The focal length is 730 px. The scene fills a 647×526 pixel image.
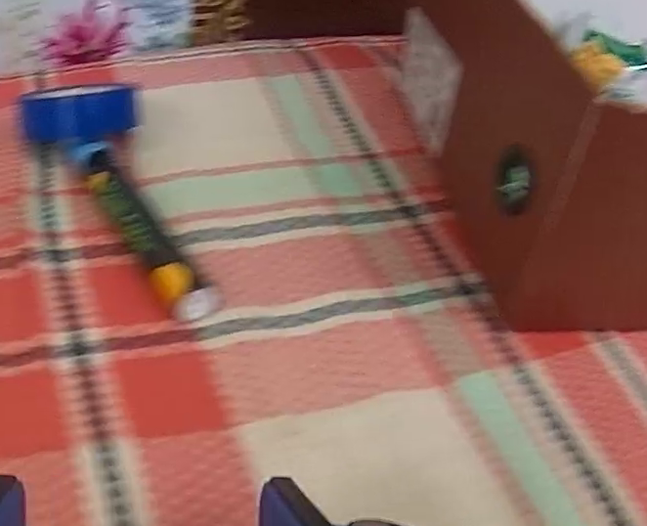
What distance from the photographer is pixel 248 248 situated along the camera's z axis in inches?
10.58

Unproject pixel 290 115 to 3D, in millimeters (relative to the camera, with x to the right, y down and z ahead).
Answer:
(-14, -71, 347)

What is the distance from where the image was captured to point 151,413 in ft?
0.671

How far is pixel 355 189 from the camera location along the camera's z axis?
0.312 m

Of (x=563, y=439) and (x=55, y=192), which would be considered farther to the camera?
(x=55, y=192)

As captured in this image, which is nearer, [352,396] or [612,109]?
[612,109]

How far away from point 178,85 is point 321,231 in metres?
0.126

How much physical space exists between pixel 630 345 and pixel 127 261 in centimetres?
19.6

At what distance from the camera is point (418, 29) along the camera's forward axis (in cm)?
34.1

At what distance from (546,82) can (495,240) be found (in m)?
0.066

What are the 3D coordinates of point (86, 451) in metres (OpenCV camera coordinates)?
(-0.065, 0.052, 0.189)

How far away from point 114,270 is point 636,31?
1.036 feet

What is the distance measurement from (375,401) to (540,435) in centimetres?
5.7

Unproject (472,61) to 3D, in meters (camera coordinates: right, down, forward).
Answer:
(0.063, -0.081, 0.284)

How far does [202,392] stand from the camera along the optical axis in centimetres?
21.5

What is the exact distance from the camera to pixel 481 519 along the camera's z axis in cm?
19.7

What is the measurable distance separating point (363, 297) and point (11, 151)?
163 mm

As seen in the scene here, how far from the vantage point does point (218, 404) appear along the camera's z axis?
8.35 inches

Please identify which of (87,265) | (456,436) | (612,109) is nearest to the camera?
(612,109)

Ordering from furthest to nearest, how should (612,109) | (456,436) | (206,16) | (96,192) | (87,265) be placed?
1. (206,16)
2. (96,192)
3. (87,265)
4. (456,436)
5. (612,109)

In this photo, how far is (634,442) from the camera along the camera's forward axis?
230 mm

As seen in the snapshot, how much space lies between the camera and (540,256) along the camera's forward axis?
0.779ft
